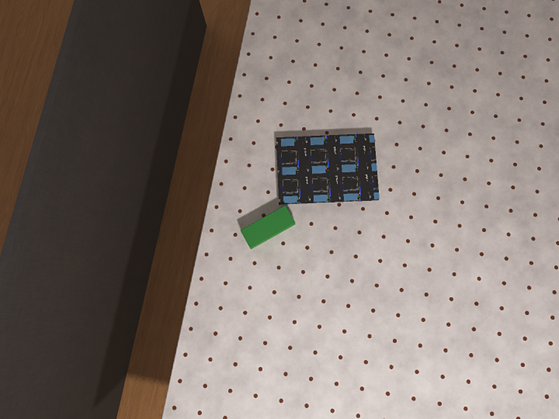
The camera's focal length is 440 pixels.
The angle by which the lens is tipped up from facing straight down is 10 deg.
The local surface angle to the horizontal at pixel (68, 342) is 90 deg.
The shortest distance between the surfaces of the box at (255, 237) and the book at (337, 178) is 0.7 centimeters.
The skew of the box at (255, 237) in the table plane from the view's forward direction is 64 deg.
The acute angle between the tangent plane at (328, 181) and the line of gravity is 90 deg.
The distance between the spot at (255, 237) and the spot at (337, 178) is 23.8 centimeters.
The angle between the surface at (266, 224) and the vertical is 90 deg.
